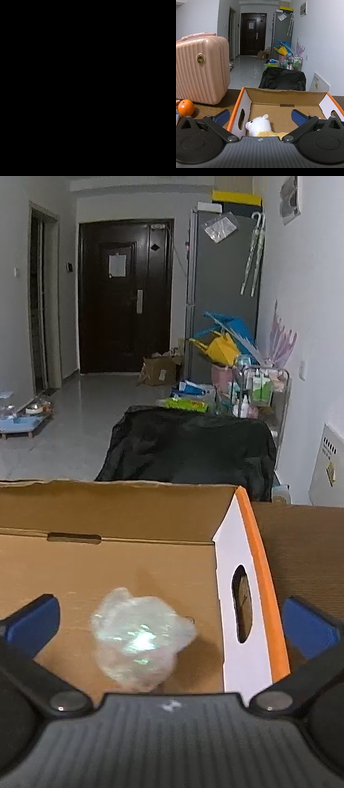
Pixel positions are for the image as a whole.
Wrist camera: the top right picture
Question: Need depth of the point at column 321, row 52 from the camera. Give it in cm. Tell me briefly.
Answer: Roughly 106.9 cm.

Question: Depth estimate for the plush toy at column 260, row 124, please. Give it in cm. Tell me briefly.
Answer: Close to 21.8 cm.

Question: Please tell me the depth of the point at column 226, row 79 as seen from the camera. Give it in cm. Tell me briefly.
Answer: 34.4 cm.

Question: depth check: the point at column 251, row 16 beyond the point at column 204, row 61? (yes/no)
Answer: Yes

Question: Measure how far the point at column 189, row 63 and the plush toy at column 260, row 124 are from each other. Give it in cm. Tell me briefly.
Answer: 27.4 cm

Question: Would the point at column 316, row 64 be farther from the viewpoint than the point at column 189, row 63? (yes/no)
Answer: Yes

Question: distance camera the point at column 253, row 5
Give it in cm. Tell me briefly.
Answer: Roughly 334.2 cm.

